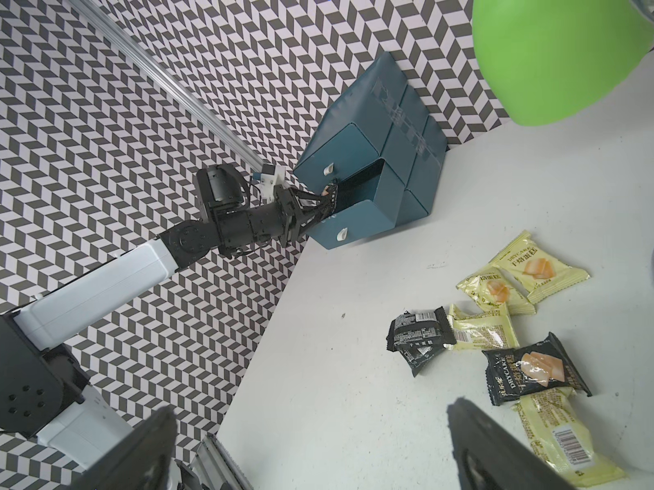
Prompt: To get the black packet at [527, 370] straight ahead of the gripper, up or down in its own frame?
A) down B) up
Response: A) down

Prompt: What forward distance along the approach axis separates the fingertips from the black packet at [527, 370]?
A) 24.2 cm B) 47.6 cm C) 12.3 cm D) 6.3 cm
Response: C) 12.3 cm

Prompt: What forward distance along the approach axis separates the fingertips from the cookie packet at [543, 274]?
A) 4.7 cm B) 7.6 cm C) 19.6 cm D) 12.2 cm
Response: C) 19.6 cm

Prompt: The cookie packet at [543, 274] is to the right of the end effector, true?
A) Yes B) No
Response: A) Yes

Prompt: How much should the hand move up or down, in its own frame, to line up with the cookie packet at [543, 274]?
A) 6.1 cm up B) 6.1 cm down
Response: B) 6.1 cm down

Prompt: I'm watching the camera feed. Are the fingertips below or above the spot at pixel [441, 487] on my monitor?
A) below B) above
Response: B) above

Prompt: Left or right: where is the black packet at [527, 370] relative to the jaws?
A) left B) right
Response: B) right

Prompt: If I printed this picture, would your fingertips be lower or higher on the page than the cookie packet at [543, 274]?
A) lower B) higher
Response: A) lower

